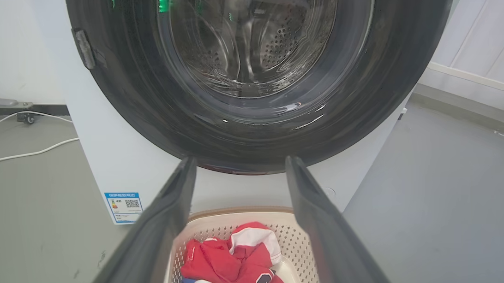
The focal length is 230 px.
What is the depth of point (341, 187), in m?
0.580
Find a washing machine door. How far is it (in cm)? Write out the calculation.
Position in the image: (142, 104)
Opposite edges: (96, 82), (417, 82)
Size in the image = 417 − 96 = 321 px
Real size ≈ 47.4 cm
Depth = focal length × real size ÷ size in the image = 230 × 47.4 ÷ 321 = 34.0 cm
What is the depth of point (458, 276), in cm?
56.4
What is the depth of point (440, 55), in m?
1.482
